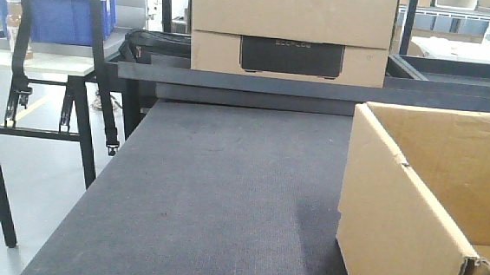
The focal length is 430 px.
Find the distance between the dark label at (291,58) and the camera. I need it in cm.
Approximately 102.2 centimetres.
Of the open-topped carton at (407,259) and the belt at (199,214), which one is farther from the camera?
The belt.
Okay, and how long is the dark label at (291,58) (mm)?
Approximately 243 millimetres.
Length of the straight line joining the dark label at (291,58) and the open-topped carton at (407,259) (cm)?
Approximately 78.2 centimetres.
